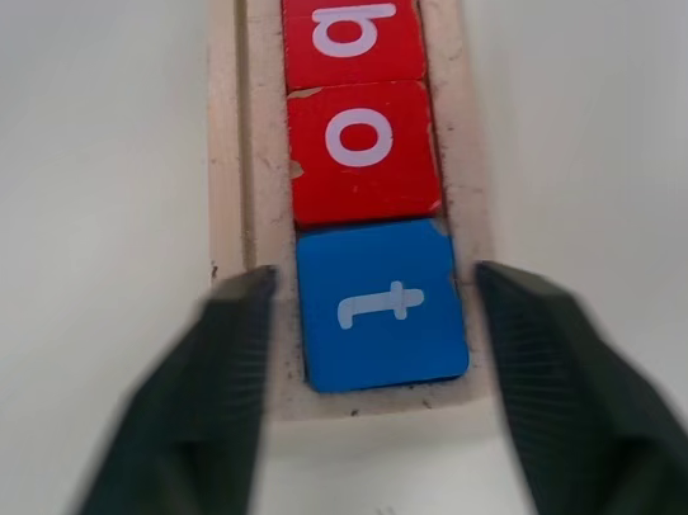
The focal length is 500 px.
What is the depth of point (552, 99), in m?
0.124
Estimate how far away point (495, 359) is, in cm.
9.5
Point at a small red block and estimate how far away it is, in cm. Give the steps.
Pixel: (353, 32)
Endpoints: (285, 31), (419, 19)
Size in pixels = √((419 - 285)² + (31 - 19)²) = 135 px
Actual size ≈ 3.1 cm
Distance from the camera = focal length × actual size / size in pixels = 500 × 3.1 / 135 = 11.5 cm
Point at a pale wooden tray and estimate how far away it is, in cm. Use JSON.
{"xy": [249, 159], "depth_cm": 11.3}
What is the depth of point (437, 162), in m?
0.109
